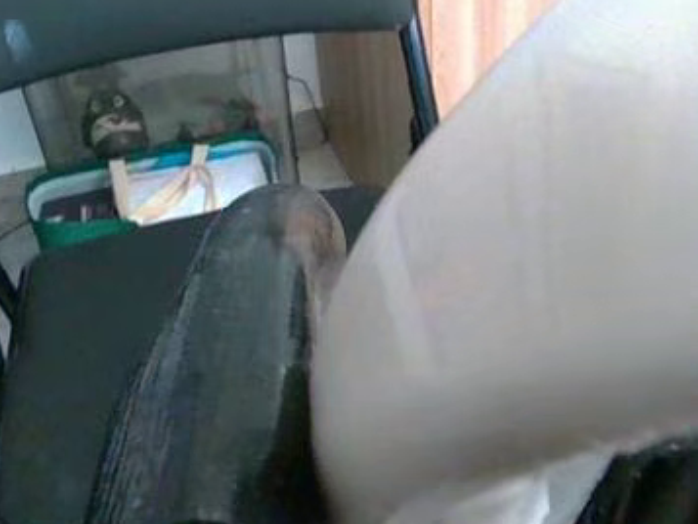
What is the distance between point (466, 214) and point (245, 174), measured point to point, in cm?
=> 118.7cm
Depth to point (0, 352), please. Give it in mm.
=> 666mm
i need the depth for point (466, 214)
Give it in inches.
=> 2.9in
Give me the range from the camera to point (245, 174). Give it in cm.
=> 124.0cm
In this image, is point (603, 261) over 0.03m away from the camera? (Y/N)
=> Y
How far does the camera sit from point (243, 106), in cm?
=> 135.8cm
